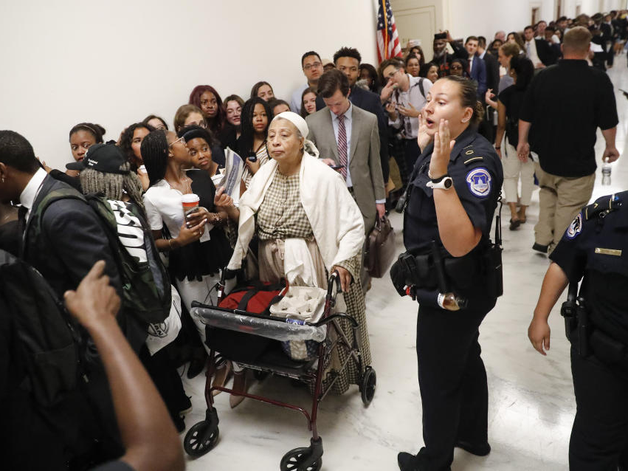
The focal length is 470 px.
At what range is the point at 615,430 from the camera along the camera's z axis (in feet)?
5.63

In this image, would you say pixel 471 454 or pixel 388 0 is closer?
pixel 471 454

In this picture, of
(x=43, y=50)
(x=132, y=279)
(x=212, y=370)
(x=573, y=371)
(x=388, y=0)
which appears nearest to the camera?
(x=573, y=371)

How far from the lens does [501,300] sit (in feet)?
12.8

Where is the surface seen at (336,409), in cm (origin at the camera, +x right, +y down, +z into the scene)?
(14, 109, 294)

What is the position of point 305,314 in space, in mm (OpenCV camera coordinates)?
(-46, 406, 2422)

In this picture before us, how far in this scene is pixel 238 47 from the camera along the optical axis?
520cm

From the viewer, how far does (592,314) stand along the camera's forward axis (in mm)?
1776

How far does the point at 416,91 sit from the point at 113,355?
16.2 feet

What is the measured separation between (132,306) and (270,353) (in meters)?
0.76

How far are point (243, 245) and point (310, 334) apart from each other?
0.80 metres

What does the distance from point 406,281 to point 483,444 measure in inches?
41.6

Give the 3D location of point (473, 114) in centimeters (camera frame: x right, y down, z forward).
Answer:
(69, -53, 205)

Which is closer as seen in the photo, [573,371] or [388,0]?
[573,371]

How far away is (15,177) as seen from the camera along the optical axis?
2.12m

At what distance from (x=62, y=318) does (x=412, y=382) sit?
219cm

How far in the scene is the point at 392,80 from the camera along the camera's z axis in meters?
5.24

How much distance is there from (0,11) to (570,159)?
4.29 meters

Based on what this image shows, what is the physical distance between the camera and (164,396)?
9.36 feet

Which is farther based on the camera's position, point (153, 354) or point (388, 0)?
point (388, 0)

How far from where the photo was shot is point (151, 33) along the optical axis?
4.15 meters

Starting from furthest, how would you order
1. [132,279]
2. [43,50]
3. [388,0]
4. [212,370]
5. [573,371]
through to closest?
1. [388,0]
2. [43,50]
3. [212,370]
4. [132,279]
5. [573,371]

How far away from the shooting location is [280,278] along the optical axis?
2.94 m
